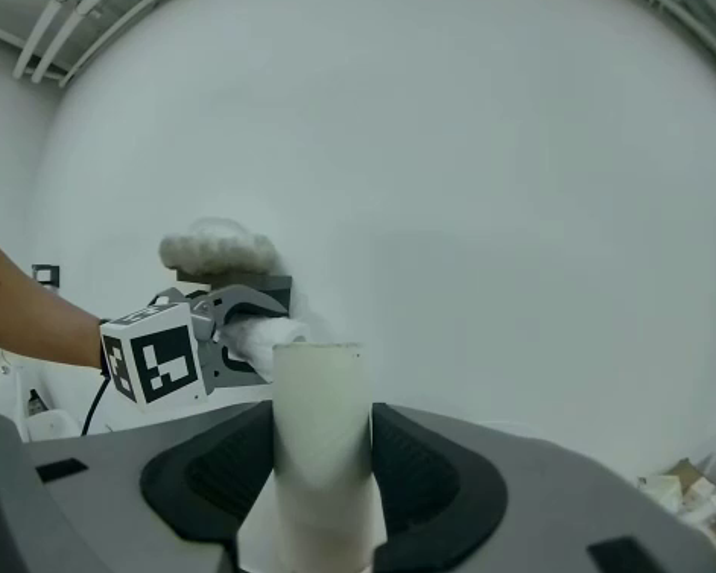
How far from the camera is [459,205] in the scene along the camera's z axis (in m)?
0.335

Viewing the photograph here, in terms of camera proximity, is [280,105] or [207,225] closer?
[207,225]

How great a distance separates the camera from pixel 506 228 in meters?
0.329

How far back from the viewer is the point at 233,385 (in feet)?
0.741

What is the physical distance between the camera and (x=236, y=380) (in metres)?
0.229

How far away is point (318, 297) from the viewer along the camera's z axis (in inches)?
14.29

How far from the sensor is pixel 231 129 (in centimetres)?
36.7

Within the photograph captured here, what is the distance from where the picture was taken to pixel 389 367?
1.167 ft

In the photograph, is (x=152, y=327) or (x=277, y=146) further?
(x=277, y=146)

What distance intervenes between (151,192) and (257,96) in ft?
1.111

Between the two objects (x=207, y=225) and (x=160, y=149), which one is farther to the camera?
(x=160, y=149)

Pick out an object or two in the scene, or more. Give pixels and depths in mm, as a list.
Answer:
- pale cardboard tube (321, 453): 94 mm

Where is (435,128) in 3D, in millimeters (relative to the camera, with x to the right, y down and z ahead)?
(133, -256, 331)

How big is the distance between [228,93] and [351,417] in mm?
619

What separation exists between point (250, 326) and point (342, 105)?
1.289 feet

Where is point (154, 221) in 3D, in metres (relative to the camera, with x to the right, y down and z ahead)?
(-0.466, -0.156, 0.398)

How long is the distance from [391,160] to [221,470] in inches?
15.75

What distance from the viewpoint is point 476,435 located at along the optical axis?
0.071 m
